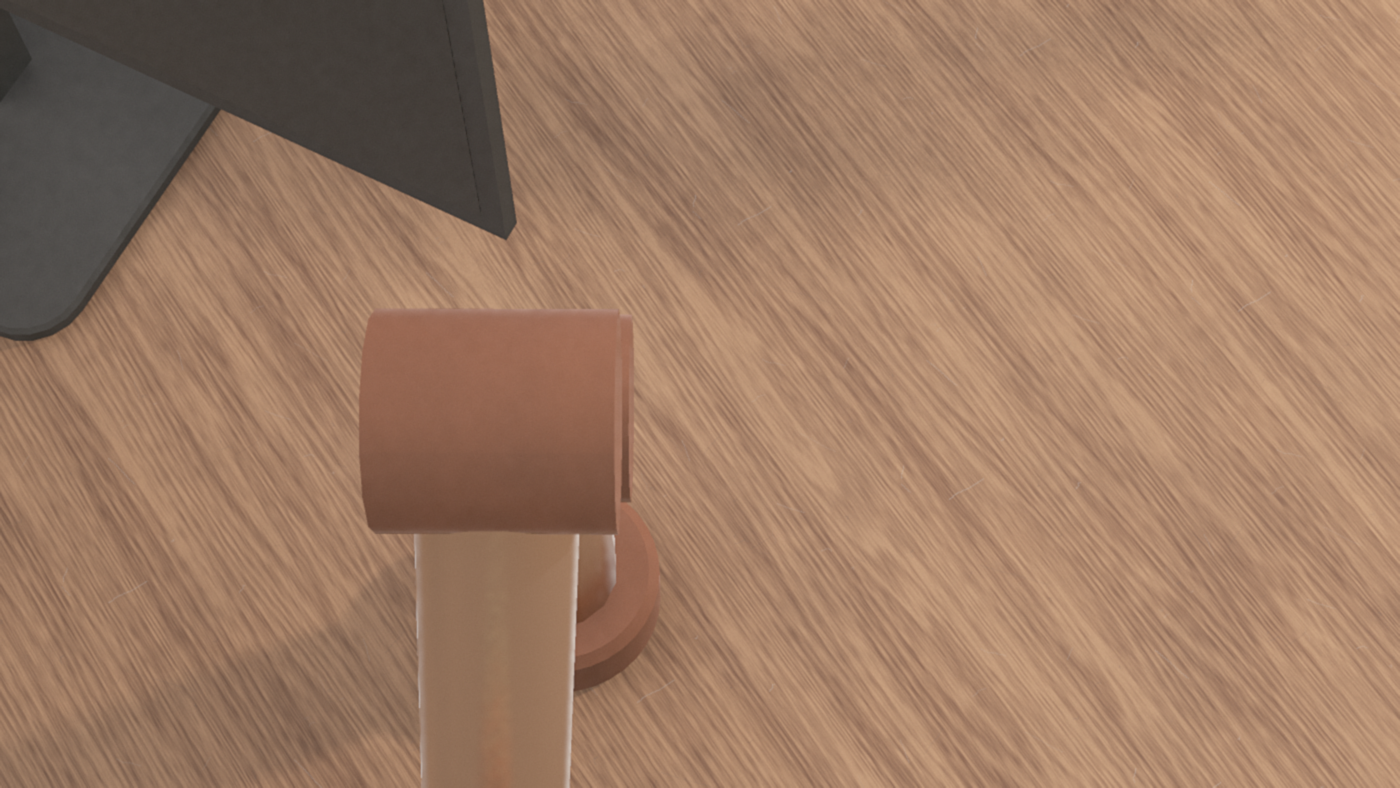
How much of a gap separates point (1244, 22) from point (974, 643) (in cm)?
31.7

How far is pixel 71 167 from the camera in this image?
95.6 centimetres

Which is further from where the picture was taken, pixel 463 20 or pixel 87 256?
pixel 87 256

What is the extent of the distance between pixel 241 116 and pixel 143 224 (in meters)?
0.148

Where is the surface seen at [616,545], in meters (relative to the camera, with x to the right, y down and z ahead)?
(-0.032, 0.058, 0.861)

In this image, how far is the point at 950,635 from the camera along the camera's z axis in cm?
88.4

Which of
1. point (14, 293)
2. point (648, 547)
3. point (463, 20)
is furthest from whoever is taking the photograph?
point (14, 293)

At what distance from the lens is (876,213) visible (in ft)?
3.148

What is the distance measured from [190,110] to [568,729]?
1.352 feet

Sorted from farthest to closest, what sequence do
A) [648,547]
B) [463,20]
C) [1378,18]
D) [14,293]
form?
[1378,18]
[14,293]
[648,547]
[463,20]

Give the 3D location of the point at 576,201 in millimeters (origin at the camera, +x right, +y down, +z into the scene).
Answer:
(-53, -82, 961)

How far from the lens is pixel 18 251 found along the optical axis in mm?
940

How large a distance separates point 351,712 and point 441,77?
0.275m

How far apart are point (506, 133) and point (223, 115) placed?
0.405 ft

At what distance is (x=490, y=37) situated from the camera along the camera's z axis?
99.4cm

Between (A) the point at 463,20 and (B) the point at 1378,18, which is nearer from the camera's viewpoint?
(A) the point at 463,20

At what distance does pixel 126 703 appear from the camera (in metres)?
0.872

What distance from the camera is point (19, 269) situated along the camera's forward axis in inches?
36.86

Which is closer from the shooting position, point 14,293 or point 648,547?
point 648,547

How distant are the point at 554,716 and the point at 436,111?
0.698 feet

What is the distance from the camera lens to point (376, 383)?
56.8cm

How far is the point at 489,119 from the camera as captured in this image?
2.411 ft

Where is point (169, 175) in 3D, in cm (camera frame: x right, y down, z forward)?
(-22.6, -9.3, 95.8)
